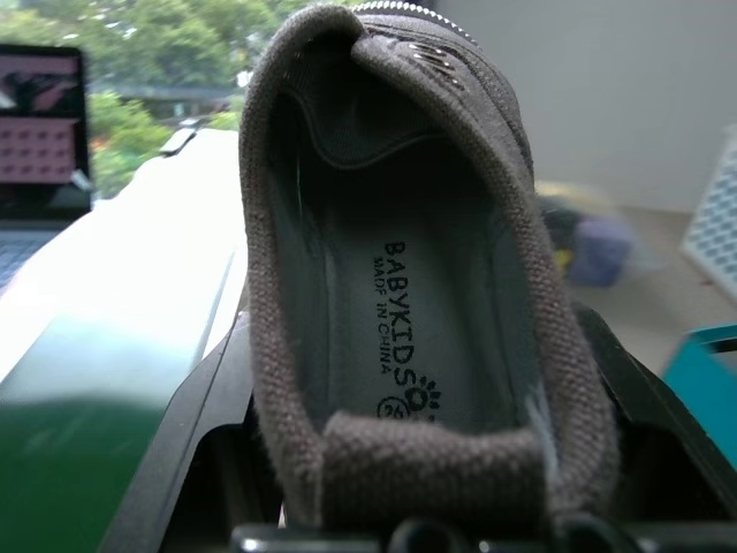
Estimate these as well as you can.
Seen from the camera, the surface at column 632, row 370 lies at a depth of 6.8 cm.
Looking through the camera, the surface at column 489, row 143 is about 6.5 cm away.
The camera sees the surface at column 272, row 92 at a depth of 6.9 cm.
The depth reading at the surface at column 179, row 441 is 6.0 cm.
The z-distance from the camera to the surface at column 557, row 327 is 6.1 cm.
